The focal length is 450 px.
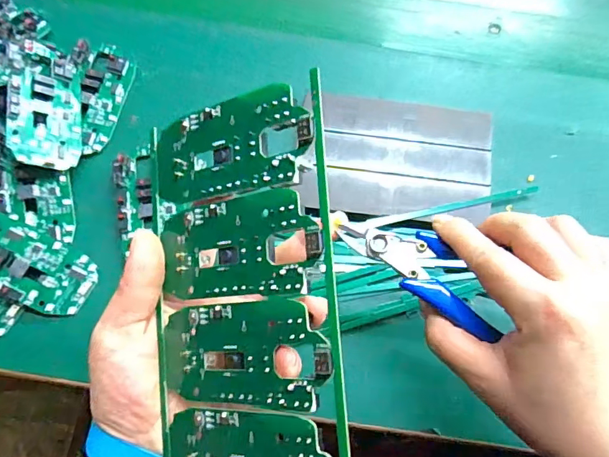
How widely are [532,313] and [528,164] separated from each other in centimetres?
19.9

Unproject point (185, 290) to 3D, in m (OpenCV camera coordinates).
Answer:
(-0.058, 0.031, 0.233)

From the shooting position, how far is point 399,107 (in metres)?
0.358

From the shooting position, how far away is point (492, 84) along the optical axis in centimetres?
36.6

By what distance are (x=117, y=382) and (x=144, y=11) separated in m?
0.327

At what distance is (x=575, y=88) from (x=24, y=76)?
0.423 metres

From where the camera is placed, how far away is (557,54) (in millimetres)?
381

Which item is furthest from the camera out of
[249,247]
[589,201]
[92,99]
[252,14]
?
[252,14]

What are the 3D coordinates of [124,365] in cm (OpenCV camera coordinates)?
(-8.6, 6.6, 22.9)

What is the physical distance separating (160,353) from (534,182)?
0.946ft

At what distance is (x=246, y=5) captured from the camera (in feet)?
1.378

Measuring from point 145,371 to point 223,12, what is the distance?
32.0 cm

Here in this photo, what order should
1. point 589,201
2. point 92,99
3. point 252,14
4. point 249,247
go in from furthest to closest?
1. point 252,14
2. point 92,99
3. point 589,201
4. point 249,247

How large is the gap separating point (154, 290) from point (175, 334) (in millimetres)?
24

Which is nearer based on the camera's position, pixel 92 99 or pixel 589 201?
pixel 589 201

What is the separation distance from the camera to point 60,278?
1.069ft

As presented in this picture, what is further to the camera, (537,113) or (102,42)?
(102,42)

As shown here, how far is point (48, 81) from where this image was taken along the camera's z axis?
0.353 metres

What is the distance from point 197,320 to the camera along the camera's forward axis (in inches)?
8.89

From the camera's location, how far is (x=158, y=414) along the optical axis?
0.235m

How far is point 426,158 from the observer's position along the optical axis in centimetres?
34.1

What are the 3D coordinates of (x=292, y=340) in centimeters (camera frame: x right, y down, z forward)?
(-0.5, 4.7, 19.2)

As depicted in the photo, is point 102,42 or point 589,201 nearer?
point 589,201
